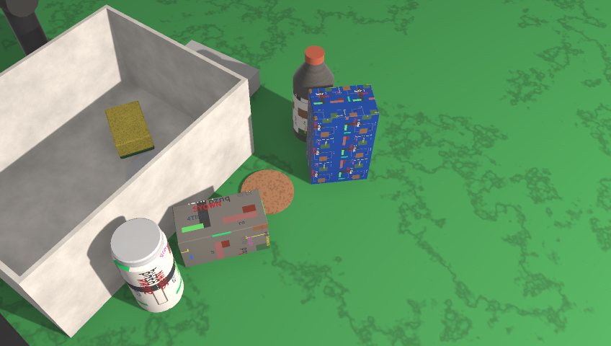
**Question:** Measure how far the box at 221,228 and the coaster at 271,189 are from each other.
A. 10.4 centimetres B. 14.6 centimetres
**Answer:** B.

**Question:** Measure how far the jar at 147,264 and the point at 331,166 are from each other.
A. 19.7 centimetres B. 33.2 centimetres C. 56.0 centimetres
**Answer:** B.

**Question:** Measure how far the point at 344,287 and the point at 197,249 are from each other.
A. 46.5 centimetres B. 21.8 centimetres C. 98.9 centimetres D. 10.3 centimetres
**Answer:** B.

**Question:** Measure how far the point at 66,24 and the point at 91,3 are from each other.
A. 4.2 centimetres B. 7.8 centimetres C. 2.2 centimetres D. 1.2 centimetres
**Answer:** B.

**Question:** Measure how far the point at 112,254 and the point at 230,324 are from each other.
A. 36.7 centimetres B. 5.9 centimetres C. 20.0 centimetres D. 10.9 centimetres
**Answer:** C.

